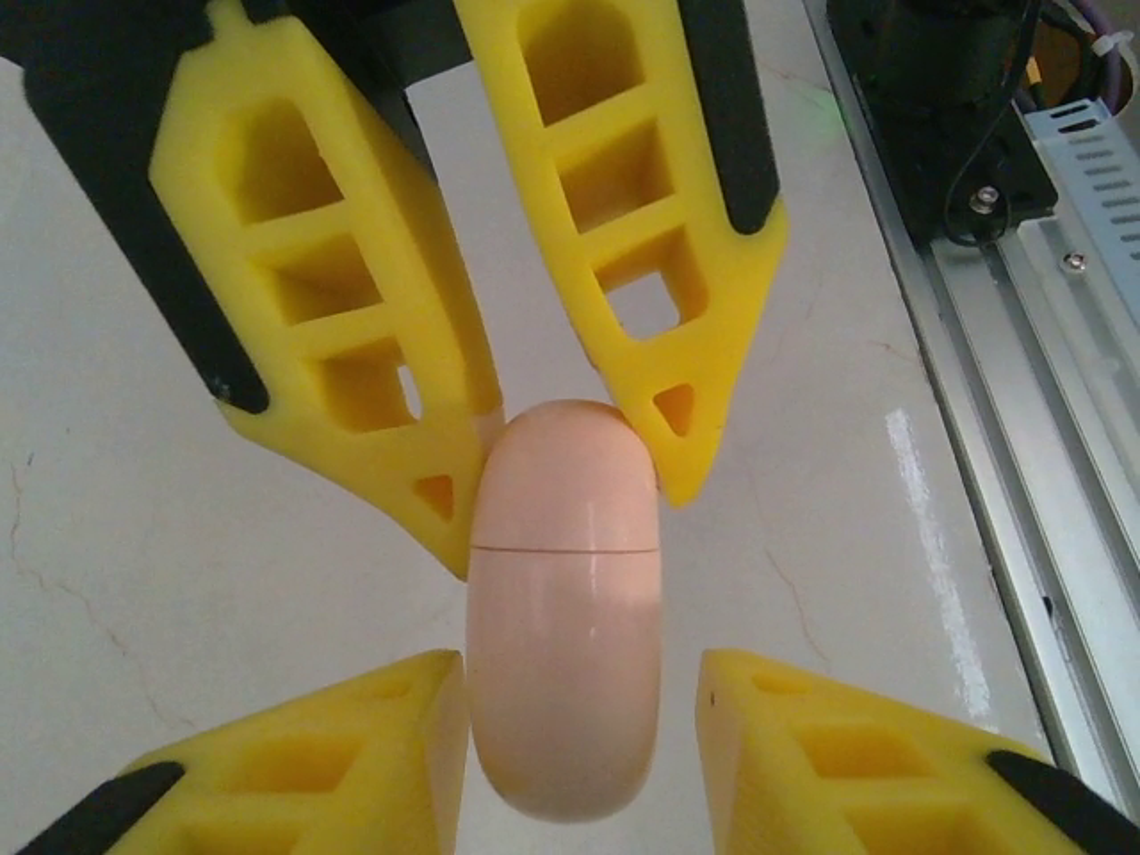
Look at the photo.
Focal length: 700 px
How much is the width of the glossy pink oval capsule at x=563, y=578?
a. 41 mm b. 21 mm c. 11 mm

b

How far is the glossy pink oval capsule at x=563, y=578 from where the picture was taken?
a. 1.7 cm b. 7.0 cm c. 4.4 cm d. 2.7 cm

b

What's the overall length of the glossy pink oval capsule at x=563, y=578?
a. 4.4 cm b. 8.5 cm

a

